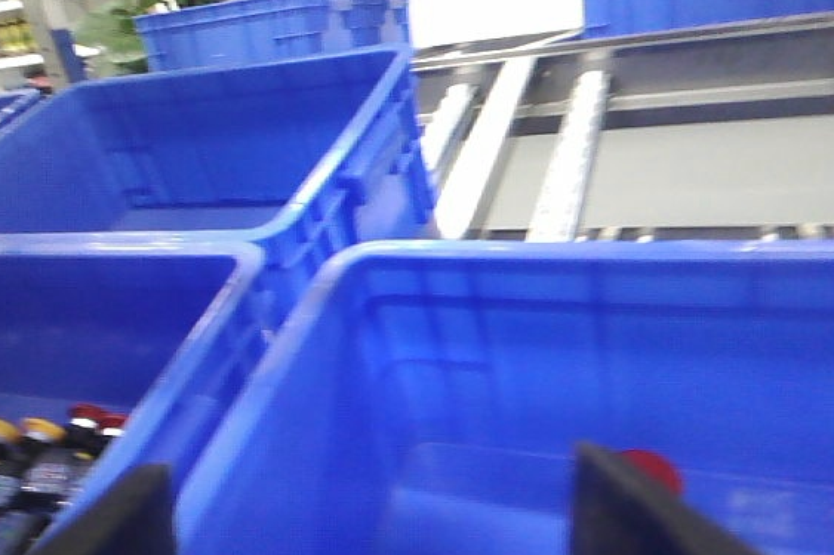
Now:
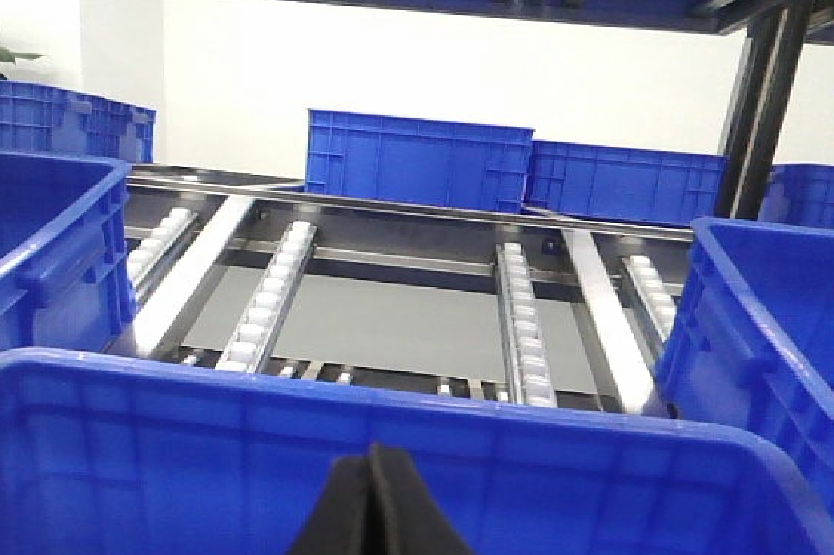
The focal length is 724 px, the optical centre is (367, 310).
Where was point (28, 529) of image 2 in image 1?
[390, 412]
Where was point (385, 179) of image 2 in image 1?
[681, 4]
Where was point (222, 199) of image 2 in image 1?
[499, 65]
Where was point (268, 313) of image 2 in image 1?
[573, 179]
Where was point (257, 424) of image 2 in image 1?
[611, 295]
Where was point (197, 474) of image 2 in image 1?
[547, 352]
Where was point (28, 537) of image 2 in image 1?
[391, 420]
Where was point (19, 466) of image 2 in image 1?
[376, 355]
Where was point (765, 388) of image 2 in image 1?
out of view
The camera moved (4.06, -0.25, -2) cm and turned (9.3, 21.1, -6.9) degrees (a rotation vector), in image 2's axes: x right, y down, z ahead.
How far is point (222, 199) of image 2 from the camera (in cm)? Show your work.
Match in image 1: (499, 65)
Lens distortion: small
Without the rotation = (499, 65) rotated by (-9.3, -21.1, 6.9) degrees = (250, 193)
Shift in x = 250 − 222 = 28 px
Pixels from centre = 250 − 367 = -117 px
Depth = (focal length × move right − pixels from centre × move ahead) ÷ shift = (724 × 4.06 − (-117) × (-2)) ÷ 28 = (2939.44 − 234) ÷ 28 = 2705.44 ÷ 28 = 96.6 cm
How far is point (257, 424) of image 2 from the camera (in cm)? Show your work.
Match in image 1: (611, 295)
Lens distortion: small
Without the rotation = (611, 295) rotated by (-9.3, -21.1, 6.9) degrees = (330, 425)
Shift in x = 330 − 257 = 73 px
Pixels from centre = 330 − 367 = -37 px
Depth = (focal length × move right − pixels from centre × move ahead) ÷ shift = (724 × 4.06 − (-37) × (-2)) ÷ 73 = (2939.44 − 74) ÷ 73 = 2865.44 ÷ 73 = 39.3 cm
